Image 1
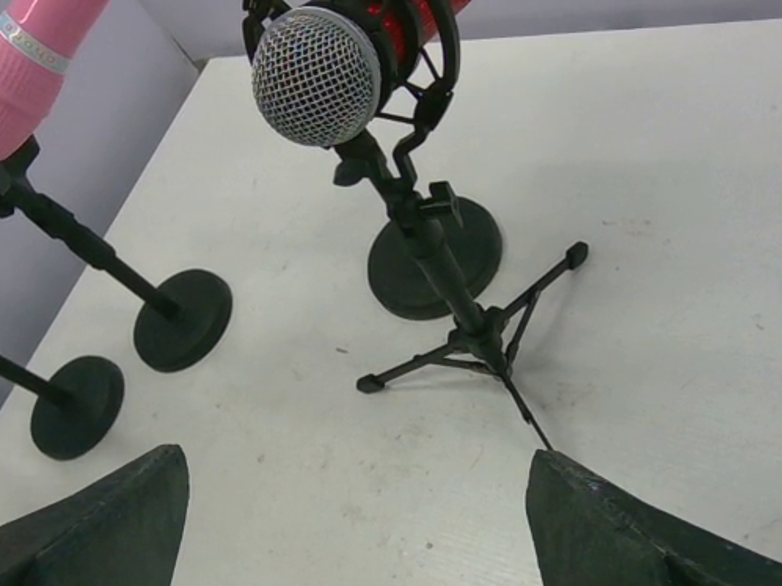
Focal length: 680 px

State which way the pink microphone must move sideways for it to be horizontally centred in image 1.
right
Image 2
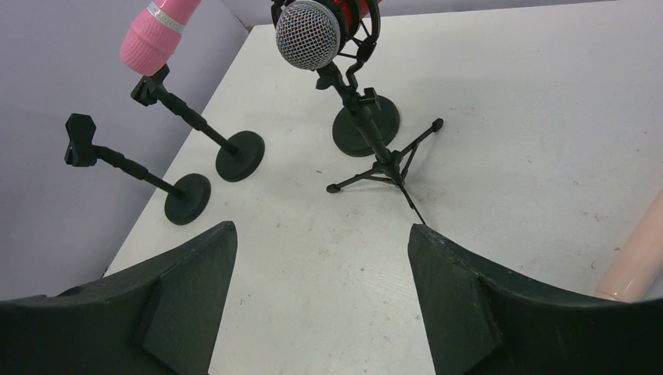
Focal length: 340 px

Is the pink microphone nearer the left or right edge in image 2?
left
